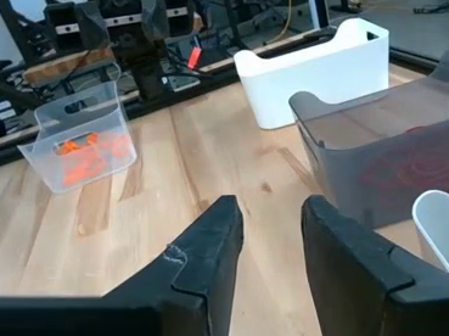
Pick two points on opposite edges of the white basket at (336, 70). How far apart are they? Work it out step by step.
Physical size ≈ 17.9 cm
Edge pixels: (246, 93), (387, 51)
Size in the image = √((387 - 246)² + (93 - 51)²) = 147 px
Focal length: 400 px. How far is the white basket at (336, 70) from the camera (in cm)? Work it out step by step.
Distance = focal length × physical size / size in the image = 400 × 17.9 / 147 = 48.7 cm
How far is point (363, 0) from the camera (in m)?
4.588
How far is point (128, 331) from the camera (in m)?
0.034
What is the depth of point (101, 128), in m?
0.512
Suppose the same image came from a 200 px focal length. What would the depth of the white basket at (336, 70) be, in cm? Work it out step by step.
Distance = focal length × physical size / size in the image = 200 × 17.9 / 147 = 24.4 cm
